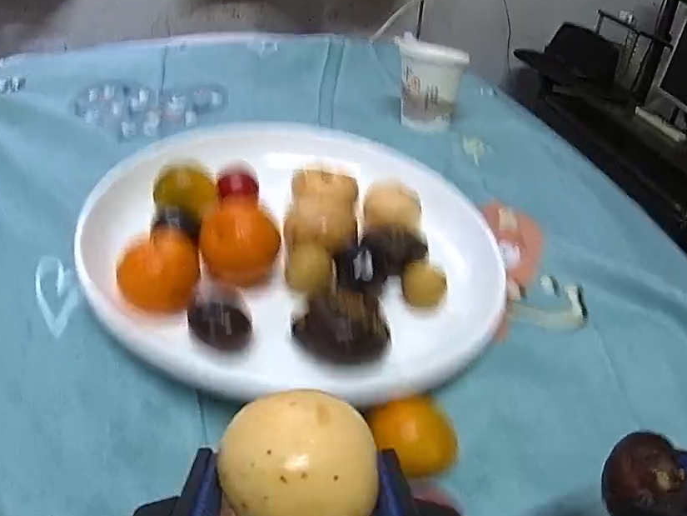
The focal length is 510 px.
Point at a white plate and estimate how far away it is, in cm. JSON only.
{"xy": [156, 341], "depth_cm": 21.9}
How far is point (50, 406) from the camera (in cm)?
22.8
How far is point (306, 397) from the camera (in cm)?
11.1
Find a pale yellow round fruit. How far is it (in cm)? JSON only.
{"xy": [298, 468], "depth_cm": 9.7}
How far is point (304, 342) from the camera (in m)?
0.251
